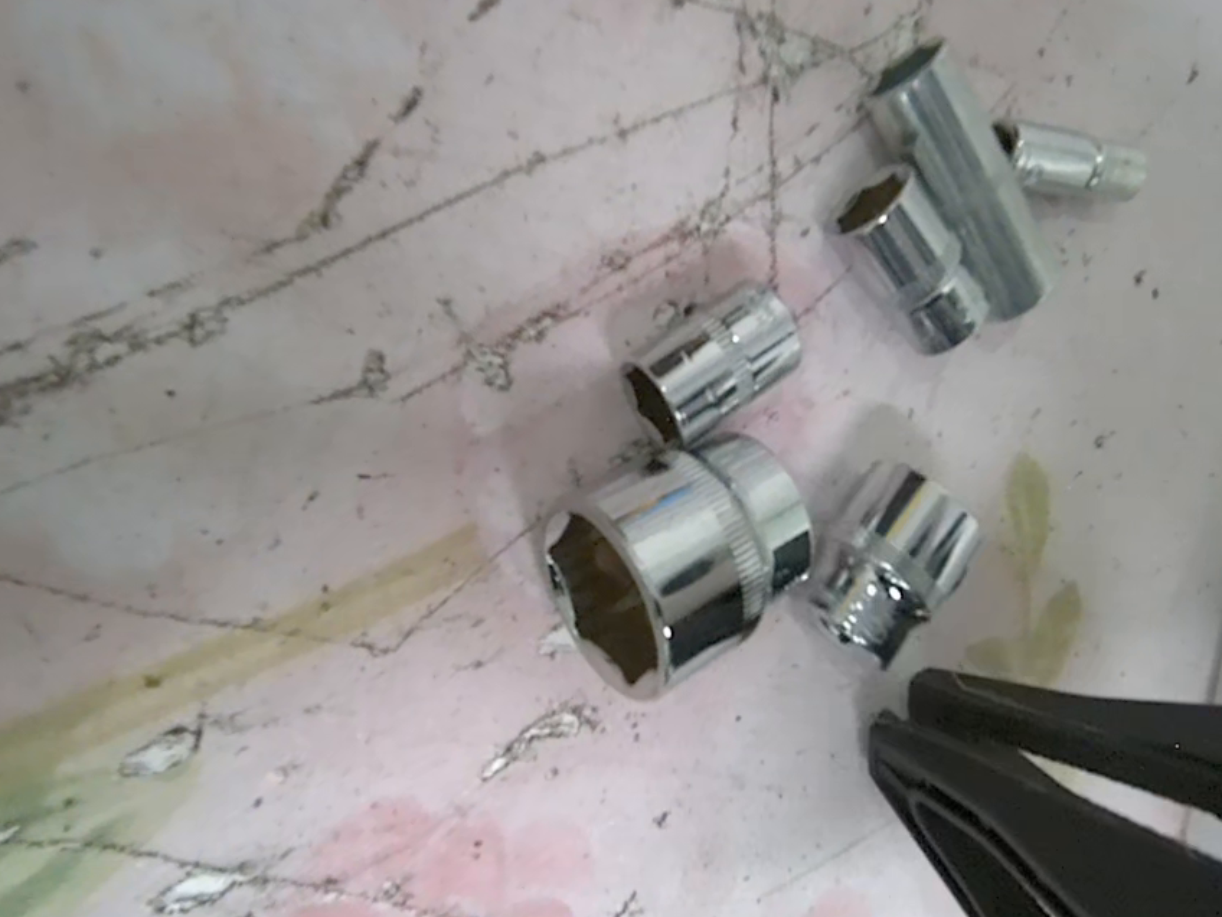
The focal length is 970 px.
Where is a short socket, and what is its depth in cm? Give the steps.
Location: (897, 560)
Edge pixels: (846, 644), (937, 486)
Size in the image = √((937 - 846)² + (644 - 486)²) = 182 px
Physical size ≈ 3.3 cm
Depth = focal length · physical size / size in the image = 970 · 3.3 / 182 = 17.6 cm
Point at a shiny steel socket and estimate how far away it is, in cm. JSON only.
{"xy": [676, 548], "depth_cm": 13.6}
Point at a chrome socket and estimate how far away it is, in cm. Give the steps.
Location: (925, 108)
Edge pixels: (897, 62), (1039, 300)
Size in the image = √((1039 - 897)² + (300 - 62)²) = 277 px
Physical size ≈ 4.9 cm
Depth = focal length · physical size / size in the image = 970 · 4.9 / 277 = 17.2 cm
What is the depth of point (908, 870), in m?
0.209
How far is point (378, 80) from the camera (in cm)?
13.7
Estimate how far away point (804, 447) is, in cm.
18.0
